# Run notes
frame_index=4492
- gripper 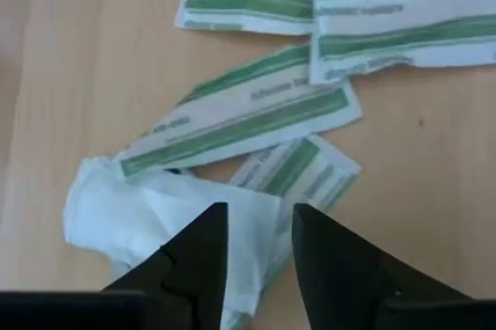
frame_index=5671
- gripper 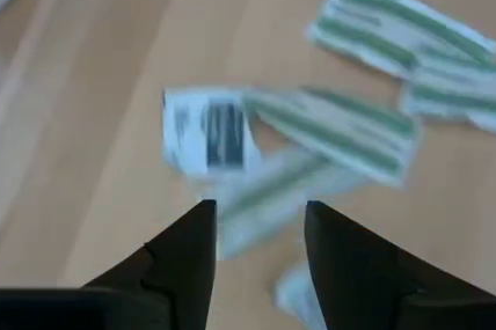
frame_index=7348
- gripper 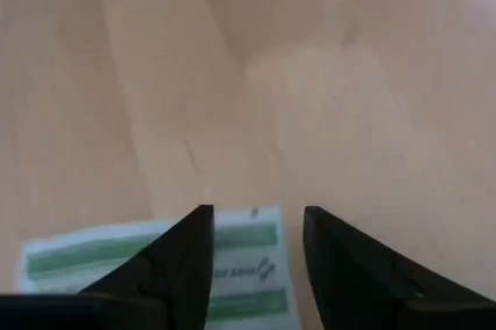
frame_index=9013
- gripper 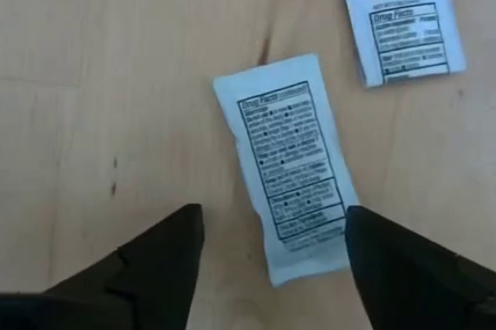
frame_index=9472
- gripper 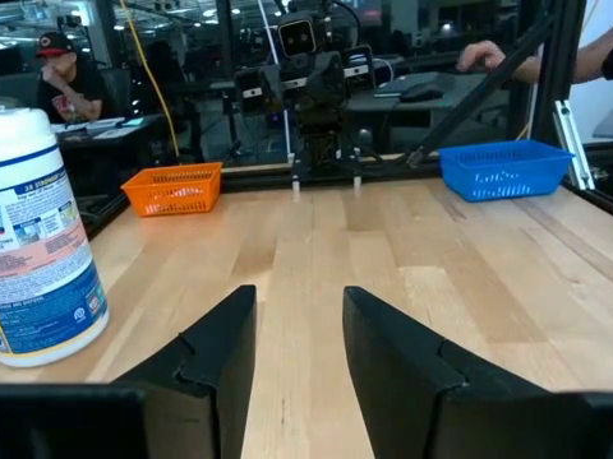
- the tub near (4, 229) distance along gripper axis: 0.202 metres.
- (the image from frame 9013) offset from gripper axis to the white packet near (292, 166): Right by 0.009 metres / up by 0.015 metres.
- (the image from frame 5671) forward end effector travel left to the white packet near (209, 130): 0.100 metres.
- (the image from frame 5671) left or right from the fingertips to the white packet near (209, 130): Left.
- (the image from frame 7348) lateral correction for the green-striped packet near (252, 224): Left by 0.002 metres.
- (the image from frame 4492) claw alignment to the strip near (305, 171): Right by 0.016 metres / up by 0.008 metres.
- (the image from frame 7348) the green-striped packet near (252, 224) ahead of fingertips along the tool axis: 0.007 metres.
